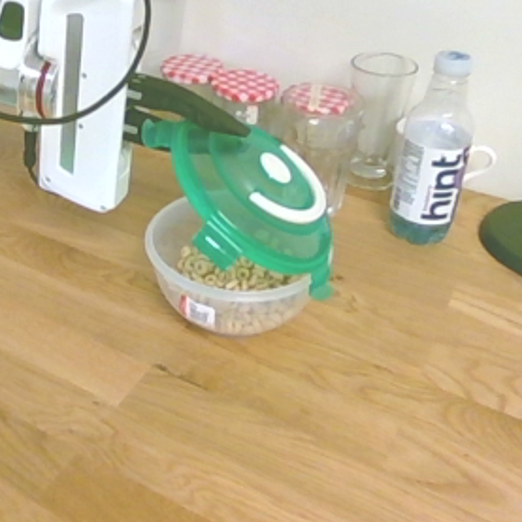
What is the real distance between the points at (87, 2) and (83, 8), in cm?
0.6
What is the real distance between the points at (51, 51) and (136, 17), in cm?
7.3
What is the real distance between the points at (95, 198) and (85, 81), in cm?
10.8
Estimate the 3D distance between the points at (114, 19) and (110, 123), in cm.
8.7
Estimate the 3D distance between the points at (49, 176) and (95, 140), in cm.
6.3
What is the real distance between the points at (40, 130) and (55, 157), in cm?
2.7
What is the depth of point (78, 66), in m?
0.589
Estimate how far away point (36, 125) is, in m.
0.632
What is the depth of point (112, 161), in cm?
62.2
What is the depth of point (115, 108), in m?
0.596
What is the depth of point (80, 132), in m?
0.617
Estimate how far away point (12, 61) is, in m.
0.585
